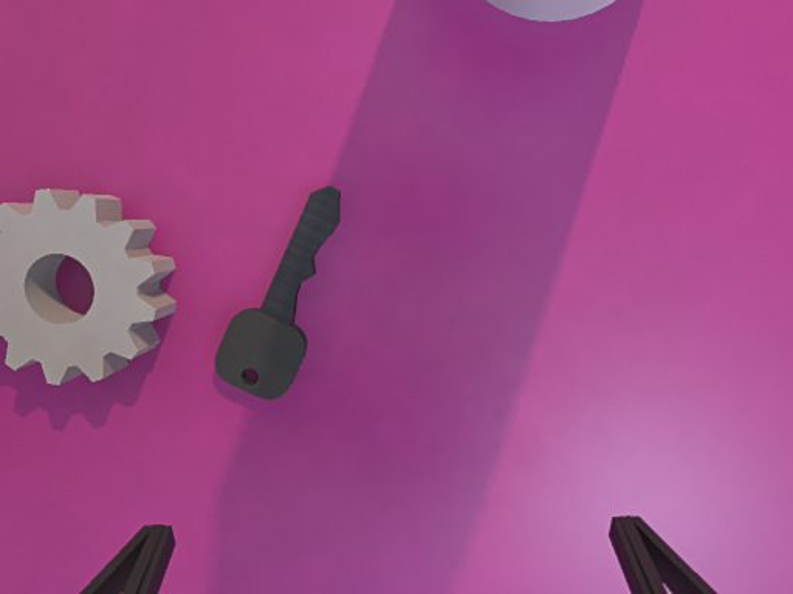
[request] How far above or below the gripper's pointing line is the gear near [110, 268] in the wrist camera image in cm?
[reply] Up: 3.7 centimetres
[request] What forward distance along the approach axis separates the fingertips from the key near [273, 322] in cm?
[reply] 3.9 centimetres
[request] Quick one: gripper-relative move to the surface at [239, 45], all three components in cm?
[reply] Left: 3.2 centimetres / up: 7.8 centimetres / forward: 6.3 centimetres
